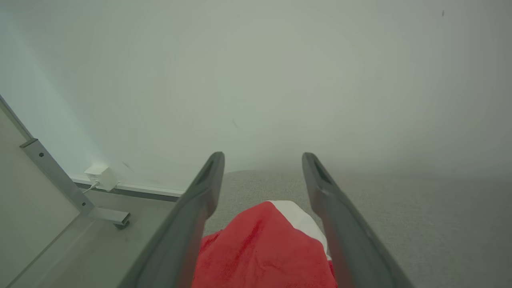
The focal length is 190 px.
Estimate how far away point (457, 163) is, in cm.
41.8
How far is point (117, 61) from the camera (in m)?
0.456
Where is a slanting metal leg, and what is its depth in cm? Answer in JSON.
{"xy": [56, 176], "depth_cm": 58.5}
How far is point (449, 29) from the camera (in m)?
0.300
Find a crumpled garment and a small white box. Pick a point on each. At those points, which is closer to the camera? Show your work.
Crumpled garment: pixel (264, 248), depth: about 20.6 cm
Small white box: pixel (101, 176), depth: about 68.0 cm
Compare the depths: 20.6 < 68.0
Answer: crumpled garment
